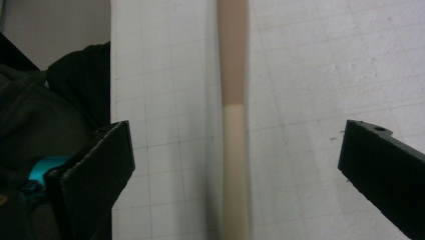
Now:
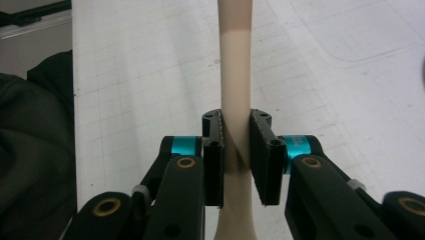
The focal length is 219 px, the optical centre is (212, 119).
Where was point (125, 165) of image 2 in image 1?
out of view
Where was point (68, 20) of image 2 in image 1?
out of view
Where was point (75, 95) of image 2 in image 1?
hidden
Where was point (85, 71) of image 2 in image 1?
[128, 109]
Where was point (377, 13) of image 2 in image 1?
out of view
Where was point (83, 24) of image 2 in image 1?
[126, 22]
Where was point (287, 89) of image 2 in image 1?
out of view
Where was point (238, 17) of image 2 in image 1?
moved
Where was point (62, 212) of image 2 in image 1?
out of view
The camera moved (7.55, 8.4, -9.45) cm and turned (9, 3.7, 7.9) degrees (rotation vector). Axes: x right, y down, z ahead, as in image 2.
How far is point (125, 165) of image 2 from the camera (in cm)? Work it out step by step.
In image 1: out of view, so can't triangulate
Depth ≈ 20.2 cm
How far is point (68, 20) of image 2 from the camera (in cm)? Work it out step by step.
In image 1: out of view, so can't triangulate
Depth ≈ 128.5 cm
